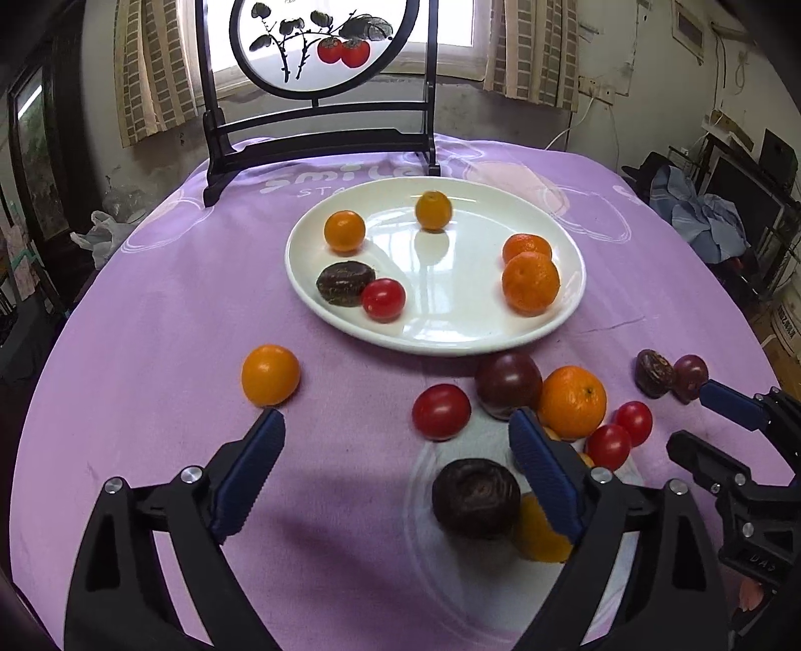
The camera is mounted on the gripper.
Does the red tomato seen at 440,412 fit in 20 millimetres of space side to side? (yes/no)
no
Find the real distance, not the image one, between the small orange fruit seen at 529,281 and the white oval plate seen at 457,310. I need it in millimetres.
Around 58 millimetres.
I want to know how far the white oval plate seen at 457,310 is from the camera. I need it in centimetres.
Roughly 22.5 centimetres.
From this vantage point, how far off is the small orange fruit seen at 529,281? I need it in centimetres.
Close to 19.9 centimetres.
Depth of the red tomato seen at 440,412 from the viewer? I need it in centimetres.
Roughly 15.5 centimetres from the viewpoint.
